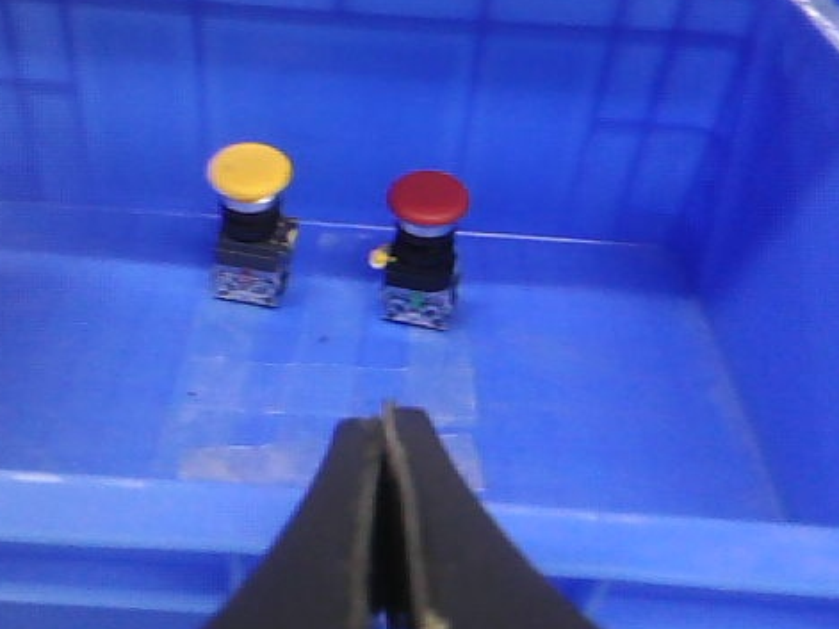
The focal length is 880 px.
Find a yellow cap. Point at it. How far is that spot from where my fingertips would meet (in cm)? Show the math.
Where the fingertips would meet: at (389, 480), depth ≈ 11.7 cm
Yellow cap: at (248, 171), depth ≈ 40.5 cm
Forward = object depth - fingertip depth = 40.5 - 11.7 = 28.8 cm
Right of the fingertips ≈ -5.8 cm
Down from the fingertips ≈ -6.3 cm
Distance = sqrt(forward^2 + right^2 + down^2) = sqrt(28.8^2 + (-5.8)^2 + (-6.3)^2) = 30.0 cm
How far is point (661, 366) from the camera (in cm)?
42.9
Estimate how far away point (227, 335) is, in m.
0.424
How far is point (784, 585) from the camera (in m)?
0.159
